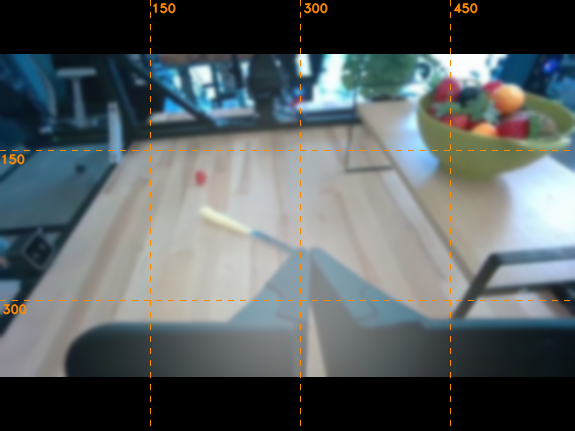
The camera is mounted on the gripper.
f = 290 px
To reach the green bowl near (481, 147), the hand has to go right.
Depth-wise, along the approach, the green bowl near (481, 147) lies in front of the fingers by 18.7 centimetres.
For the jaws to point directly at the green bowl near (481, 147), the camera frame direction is up.
